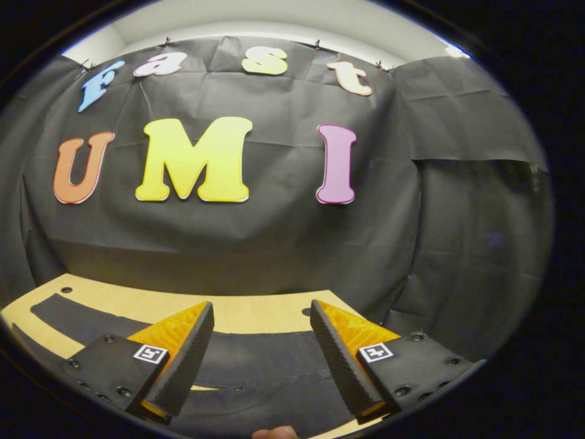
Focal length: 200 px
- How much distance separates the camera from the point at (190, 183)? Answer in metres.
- 0.544 metres
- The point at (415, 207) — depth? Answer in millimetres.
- 858 millimetres
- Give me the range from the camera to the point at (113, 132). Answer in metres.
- 0.409 metres
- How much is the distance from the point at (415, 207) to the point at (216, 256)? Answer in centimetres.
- 93.8 centimetres
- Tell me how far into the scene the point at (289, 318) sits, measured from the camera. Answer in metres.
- 0.497 metres
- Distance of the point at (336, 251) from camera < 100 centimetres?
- yes
